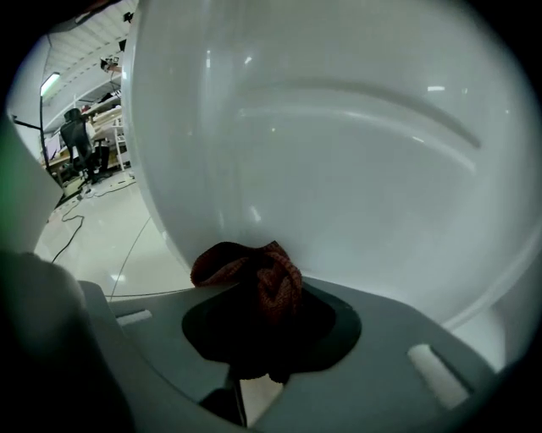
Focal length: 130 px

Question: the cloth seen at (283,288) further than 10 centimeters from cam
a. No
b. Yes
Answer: a

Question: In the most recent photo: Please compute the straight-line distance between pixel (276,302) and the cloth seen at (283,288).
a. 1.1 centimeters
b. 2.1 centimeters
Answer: a

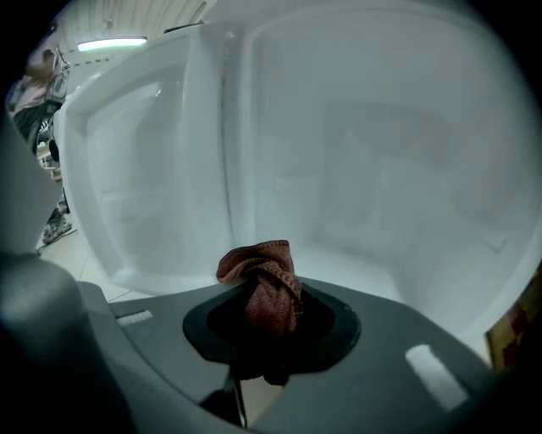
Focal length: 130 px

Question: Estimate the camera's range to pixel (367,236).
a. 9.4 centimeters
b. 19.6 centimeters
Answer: b

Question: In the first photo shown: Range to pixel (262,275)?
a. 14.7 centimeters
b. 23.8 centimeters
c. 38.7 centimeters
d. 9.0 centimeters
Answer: d

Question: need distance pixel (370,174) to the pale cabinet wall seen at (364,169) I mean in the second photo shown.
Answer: 1.2 centimeters

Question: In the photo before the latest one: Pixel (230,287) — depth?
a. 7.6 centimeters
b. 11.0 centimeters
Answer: a

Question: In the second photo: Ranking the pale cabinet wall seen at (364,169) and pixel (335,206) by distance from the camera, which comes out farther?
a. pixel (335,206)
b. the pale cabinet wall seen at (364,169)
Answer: a

